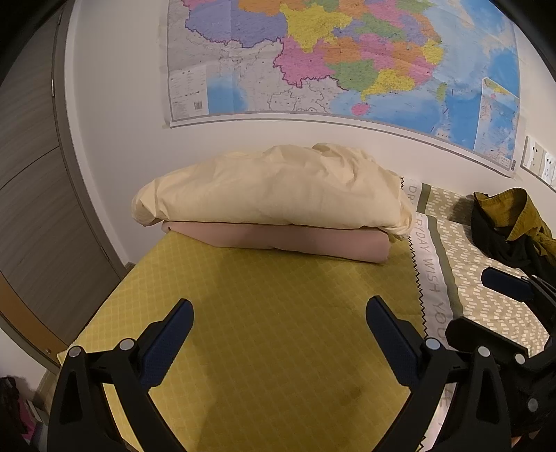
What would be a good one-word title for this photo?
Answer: Bedroom
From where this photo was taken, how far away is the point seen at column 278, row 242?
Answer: around 26.9 centimeters
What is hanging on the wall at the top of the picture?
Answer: A colorful map
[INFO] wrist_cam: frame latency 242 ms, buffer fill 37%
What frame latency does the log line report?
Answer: 242 ms
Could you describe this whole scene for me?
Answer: A bed with a mustard-yellow sheet stands against a white wall, with soft bedding piled at its far end and a large printed sheet in many colors above it. A patterned cloth and some dark fabric lie on the right, and a brown door is on the left. Black gripper parts reach into the view from the bottom and right edges.
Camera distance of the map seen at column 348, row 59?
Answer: around 29.1 centimeters
